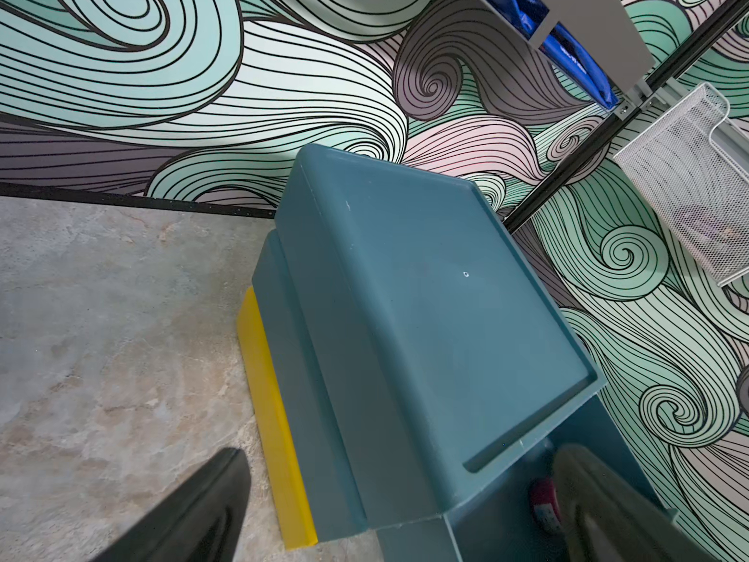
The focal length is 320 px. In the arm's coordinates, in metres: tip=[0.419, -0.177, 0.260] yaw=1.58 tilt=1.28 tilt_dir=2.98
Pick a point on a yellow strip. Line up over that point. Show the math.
Yellow strip: at (296, 522)
Spot straight below the gripper: (240, 554)
Offset right in the picture: about 0.028 m
Offset up in the picture: about 0.016 m
Picture right, in the arm's axes = (cos(yaw), sin(yaw)) = (cos(1.58), sin(1.58)) = (-0.009, 1.000)
Picture up, in the arm's axes = (-sin(yaw), cos(yaw)) = (-1.000, -0.009)
Move = offset right * picture right + offset up * picture up = 0.028 * (-0.009, 1.000) + 0.016 * (-1.000, -0.009) = (-0.016, 0.028) m
New position = tip + move = (0.419, -0.177) + (-0.016, 0.028) = (0.403, -0.149) m
Distance to move = sqrt((-0.016)^2 + 0.028^2) = 0.032 m
Lined up before moving (within 0.02 m)? 0.032 >= 0.02, so no
